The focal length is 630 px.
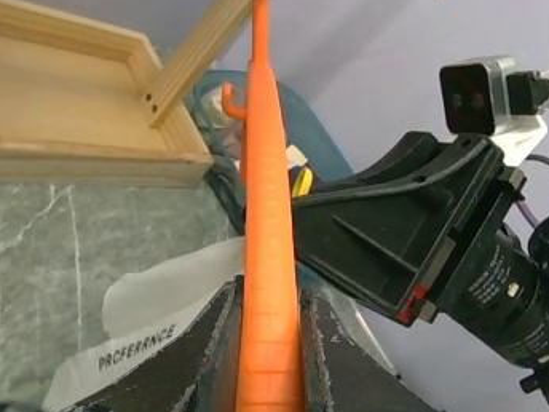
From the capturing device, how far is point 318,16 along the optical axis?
1.020 metres

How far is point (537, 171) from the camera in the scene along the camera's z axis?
82.4 cm

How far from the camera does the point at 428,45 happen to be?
907 millimetres

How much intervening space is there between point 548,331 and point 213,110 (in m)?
0.602

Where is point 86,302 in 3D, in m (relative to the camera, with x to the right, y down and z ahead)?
(-0.184, 0.095, 0.619)

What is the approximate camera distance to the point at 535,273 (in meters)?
0.345

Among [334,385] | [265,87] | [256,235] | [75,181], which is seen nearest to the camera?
[334,385]

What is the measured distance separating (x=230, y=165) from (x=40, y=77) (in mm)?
254

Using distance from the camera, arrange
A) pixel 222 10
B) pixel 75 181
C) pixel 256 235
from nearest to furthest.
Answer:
pixel 256 235
pixel 75 181
pixel 222 10

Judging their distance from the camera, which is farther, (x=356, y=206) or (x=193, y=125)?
(x=193, y=125)

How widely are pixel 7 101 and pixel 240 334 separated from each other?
66.8 centimetres

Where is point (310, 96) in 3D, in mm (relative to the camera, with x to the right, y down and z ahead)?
(60, -180, 1036)

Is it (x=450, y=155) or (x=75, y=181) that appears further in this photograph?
(x=75, y=181)

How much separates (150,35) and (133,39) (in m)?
0.119

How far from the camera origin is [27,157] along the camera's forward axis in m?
0.630

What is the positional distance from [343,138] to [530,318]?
680 mm

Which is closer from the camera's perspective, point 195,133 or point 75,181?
point 75,181

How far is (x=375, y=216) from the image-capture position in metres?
0.294

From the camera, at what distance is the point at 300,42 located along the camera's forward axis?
1.045 m

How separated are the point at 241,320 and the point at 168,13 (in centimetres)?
92.5

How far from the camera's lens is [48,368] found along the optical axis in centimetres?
55.0

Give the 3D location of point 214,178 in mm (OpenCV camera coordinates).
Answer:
(-81, -38, 861)

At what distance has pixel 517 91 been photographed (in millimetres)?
330
